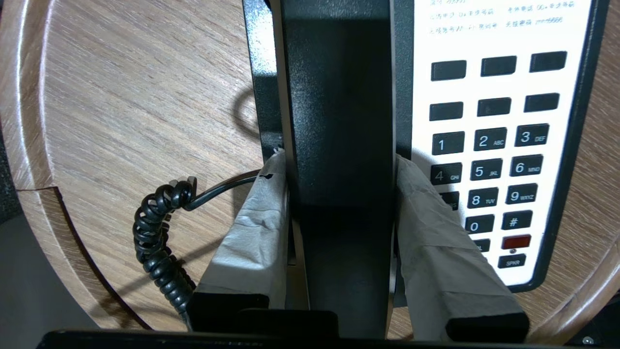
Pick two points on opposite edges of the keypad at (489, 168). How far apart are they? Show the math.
Physical size ≈ 1.5 cm
Endpoints: (471, 171), (501, 167)
Size in the image = sqrt((501 - 471)^2 + (171 - 167)^2) = 30 px
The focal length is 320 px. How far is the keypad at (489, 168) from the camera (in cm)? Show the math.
Distance from the camera = focal length * physical size / size in the image = 320 * 1.5 / 30 = 16.0 cm
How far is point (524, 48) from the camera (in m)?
0.139
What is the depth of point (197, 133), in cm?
19.0
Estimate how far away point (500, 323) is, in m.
0.075
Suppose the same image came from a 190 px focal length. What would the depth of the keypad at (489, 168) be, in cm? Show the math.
Distance from the camera = focal length * physical size / size in the image = 190 * 1.5 / 30 = 9.5 cm
